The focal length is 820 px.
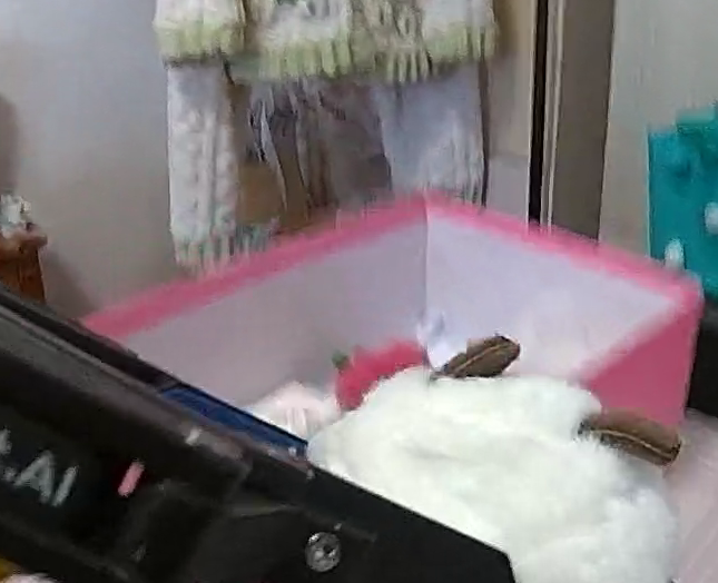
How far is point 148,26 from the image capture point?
67.89 inches

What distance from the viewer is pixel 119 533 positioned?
8.1cm

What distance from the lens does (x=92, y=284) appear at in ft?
6.014

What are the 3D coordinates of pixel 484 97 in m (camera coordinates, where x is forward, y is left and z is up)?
(1.517, -0.226, 0.367)

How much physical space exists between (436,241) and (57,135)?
1359 millimetres

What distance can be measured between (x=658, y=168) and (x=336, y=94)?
0.856 m

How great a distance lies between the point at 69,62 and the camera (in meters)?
1.642

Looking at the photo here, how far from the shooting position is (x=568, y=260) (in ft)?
1.578

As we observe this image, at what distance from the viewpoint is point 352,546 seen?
0.355ft

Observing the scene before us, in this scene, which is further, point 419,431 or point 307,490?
point 419,431

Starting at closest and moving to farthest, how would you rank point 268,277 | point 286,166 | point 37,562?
point 37,562
point 268,277
point 286,166

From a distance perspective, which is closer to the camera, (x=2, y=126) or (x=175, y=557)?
(x=175, y=557)

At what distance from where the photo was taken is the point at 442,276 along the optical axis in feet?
1.847

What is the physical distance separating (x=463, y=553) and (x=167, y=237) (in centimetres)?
186.8

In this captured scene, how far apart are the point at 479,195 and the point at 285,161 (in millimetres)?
489

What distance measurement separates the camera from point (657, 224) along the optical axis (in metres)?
1.013

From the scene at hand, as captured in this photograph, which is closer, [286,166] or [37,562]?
[37,562]

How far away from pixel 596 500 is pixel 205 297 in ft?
1.097

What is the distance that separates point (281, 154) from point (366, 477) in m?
1.741

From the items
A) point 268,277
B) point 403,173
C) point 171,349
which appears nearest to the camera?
point 171,349

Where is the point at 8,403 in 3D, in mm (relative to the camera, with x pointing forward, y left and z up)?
(77, 35, -10)

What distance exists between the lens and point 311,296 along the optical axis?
0.502 metres

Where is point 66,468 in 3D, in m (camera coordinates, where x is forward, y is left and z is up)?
(0.078, 0.030, -0.017)
